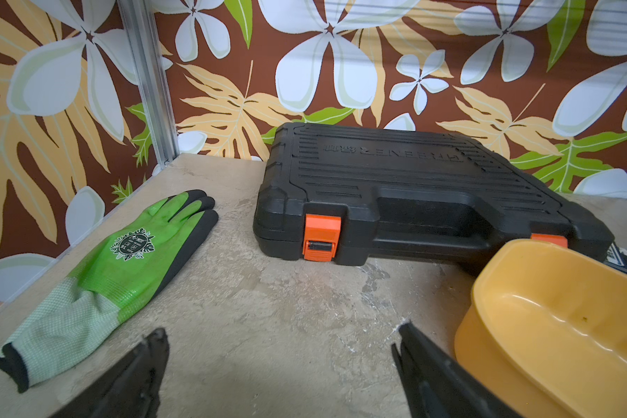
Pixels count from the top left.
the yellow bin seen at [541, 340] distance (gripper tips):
276 mm.
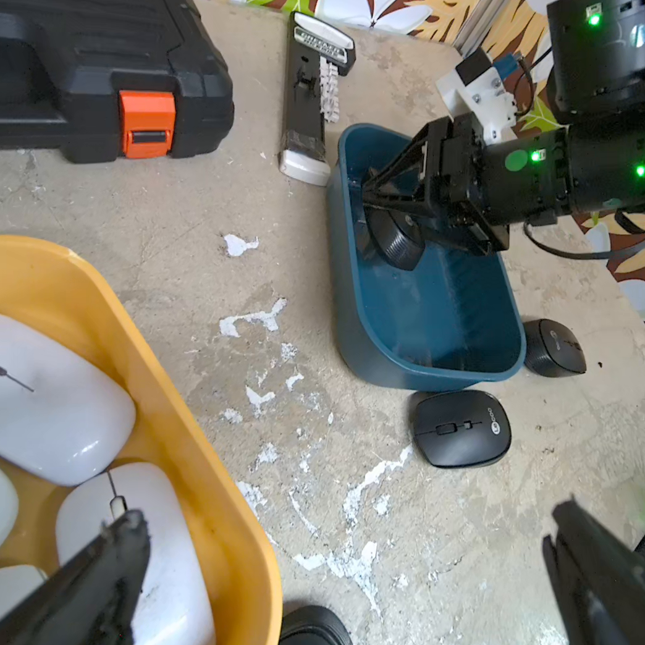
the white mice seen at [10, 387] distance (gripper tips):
216 mm.
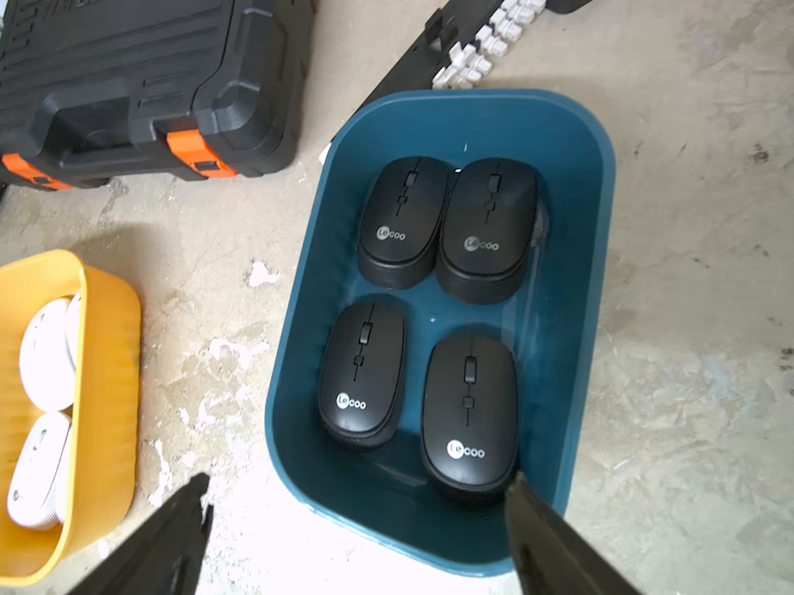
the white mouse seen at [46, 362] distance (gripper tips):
375 mm.
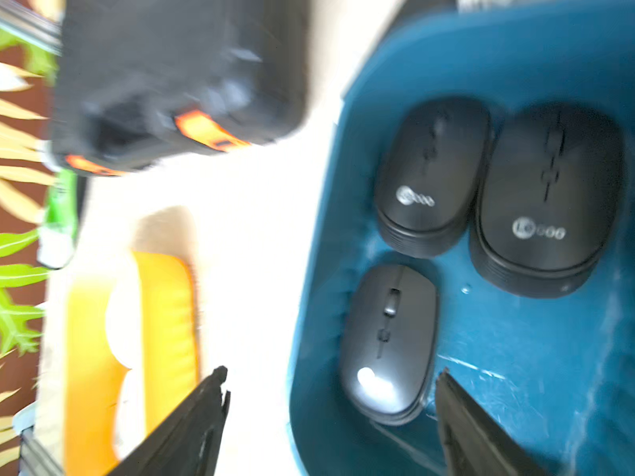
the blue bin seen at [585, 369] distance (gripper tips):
147 mm.
